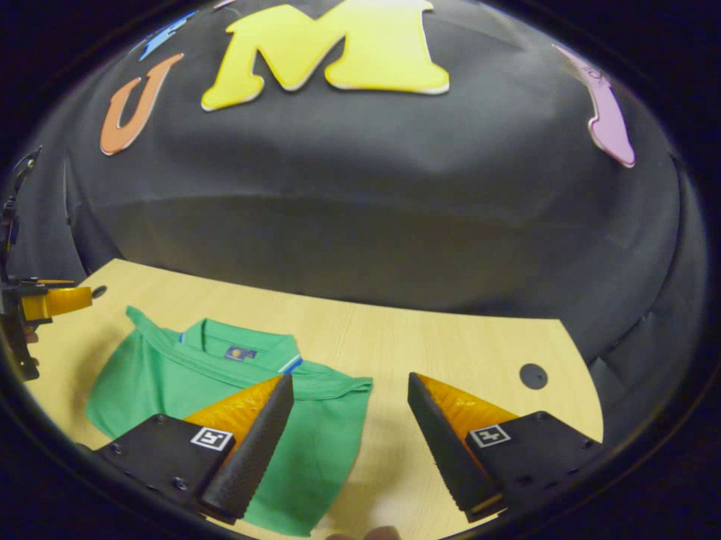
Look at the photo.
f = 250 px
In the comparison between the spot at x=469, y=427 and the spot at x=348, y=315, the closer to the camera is the spot at x=469, y=427.
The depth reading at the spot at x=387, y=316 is 369 millimeters.
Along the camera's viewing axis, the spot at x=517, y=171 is 241 millimeters out.
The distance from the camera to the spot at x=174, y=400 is 177 millimeters.
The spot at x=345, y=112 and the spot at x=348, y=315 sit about 324 millimeters from each other.
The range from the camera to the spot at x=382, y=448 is 178 millimeters.
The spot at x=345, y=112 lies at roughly 233 millimeters from the camera.
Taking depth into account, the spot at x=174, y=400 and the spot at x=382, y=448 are 243 millimeters apart.
